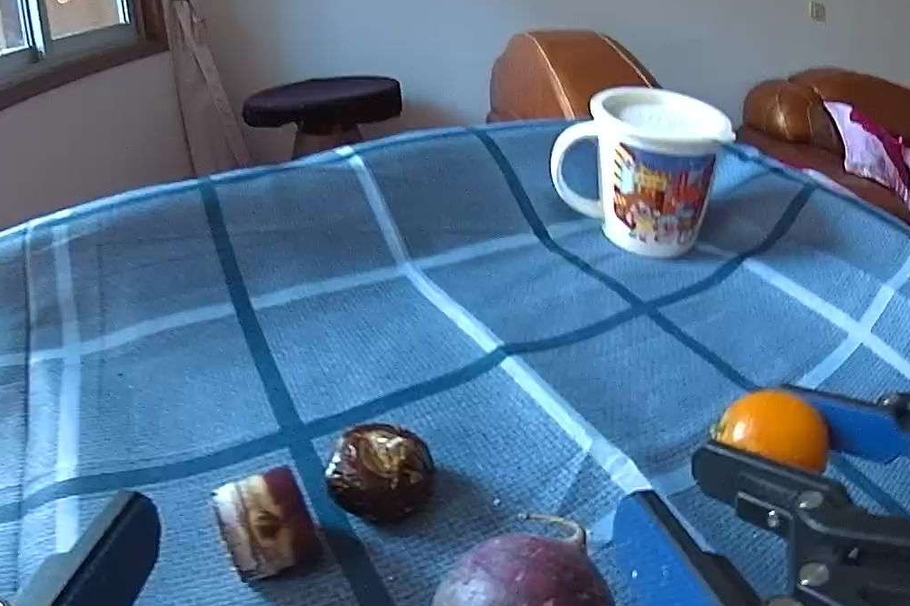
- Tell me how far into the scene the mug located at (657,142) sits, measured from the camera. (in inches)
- approx. 11.3 in
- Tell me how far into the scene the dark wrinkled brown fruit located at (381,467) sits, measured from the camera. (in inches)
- approx. 7.5 in
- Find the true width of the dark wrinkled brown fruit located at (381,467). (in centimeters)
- approx. 3.8 cm
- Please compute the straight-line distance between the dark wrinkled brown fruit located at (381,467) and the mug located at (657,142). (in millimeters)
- approx. 252 mm
